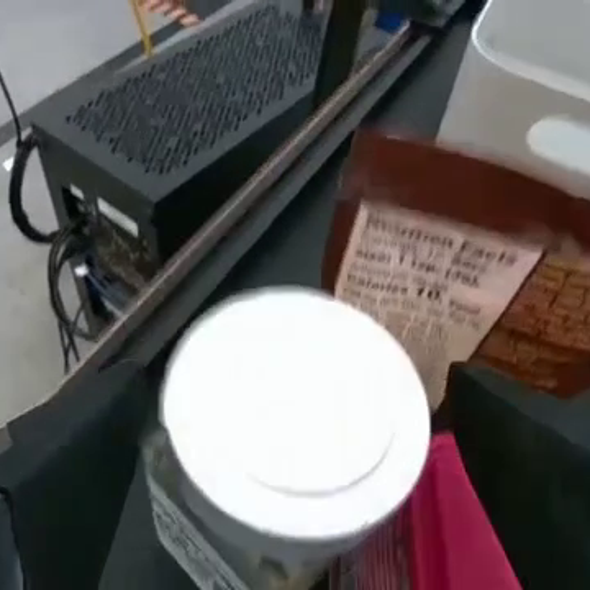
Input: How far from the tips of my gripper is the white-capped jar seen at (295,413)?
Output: 2.0 cm
